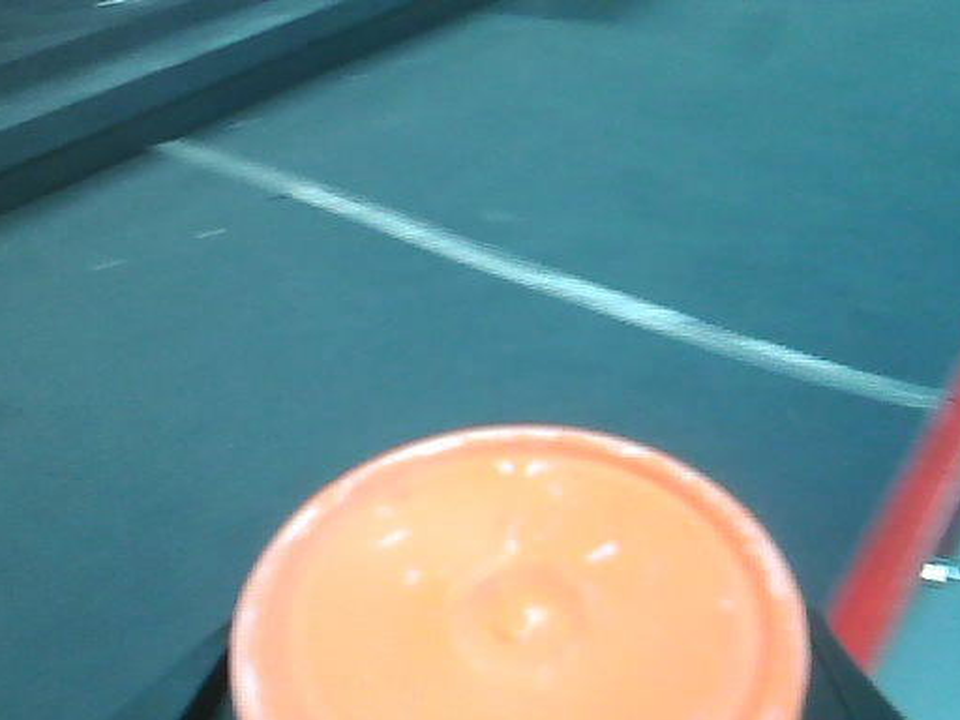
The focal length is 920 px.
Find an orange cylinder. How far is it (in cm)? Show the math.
Pixel: (518, 647)
Opposite edges: (231, 662), (809, 662)
Apparent size = 809 - 231 = 578 px
True size ≈ 5.3 cm
Distance = focal length · true size / apparent size = 920 · 5.3 / 578 = 8.4 cm
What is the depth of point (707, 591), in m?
0.092
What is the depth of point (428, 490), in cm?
10.1
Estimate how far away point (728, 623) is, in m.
0.089
